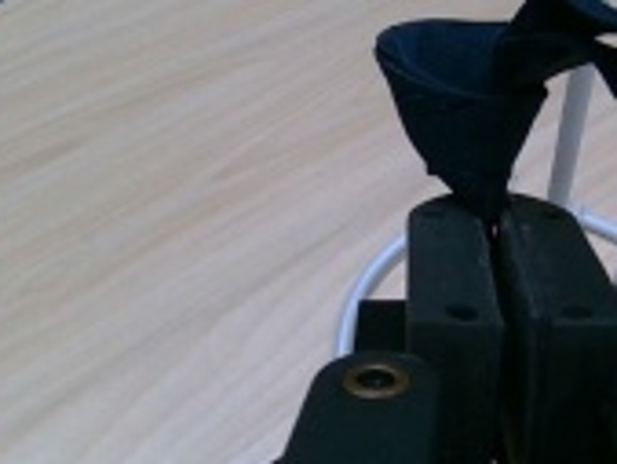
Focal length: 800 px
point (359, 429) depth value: 3 inches
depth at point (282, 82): 15 inches
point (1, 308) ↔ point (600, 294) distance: 11 inches
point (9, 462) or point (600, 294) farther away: point (9, 462)
